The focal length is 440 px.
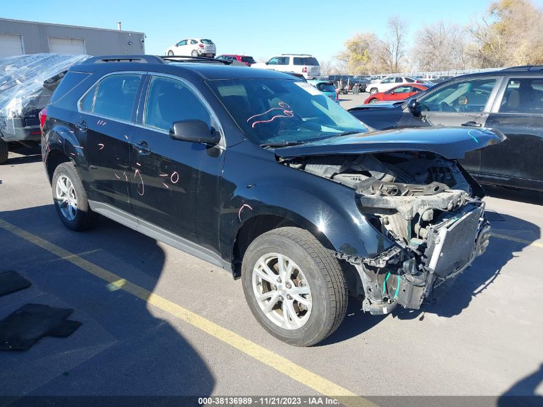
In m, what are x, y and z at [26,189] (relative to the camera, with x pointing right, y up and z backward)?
(-4.08, 0.23, -7.32)

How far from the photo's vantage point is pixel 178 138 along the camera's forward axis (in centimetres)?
342

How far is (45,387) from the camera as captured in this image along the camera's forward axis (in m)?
2.76

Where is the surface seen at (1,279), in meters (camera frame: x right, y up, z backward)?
(-2.50, -0.70, -4.06)

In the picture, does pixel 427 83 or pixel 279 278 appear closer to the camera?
pixel 279 278

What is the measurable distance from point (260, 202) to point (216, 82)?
1.25 metres

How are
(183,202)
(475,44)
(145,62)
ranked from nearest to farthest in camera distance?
(183,202), (145,62), (475,44)

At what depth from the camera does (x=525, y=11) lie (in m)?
56.4

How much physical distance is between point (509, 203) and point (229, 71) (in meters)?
4.94

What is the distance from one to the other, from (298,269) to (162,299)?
4.87 ft

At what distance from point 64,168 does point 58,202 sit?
1.78ft

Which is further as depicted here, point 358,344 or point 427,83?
point 427,83

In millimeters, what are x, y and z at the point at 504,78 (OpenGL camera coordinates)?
(3379, 1818, -6357)

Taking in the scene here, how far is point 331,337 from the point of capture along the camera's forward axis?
11.0 feet

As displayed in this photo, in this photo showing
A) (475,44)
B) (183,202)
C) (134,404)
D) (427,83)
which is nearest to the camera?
(134,404)

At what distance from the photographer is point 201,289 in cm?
408

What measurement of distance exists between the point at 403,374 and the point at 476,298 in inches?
56.2

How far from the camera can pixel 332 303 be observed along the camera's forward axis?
2.89m

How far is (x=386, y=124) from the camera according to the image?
7198mm

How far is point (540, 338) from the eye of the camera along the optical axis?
3383mm

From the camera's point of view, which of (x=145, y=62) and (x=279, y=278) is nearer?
(x=279, y=278)

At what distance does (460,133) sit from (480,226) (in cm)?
87

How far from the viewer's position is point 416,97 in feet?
24.0
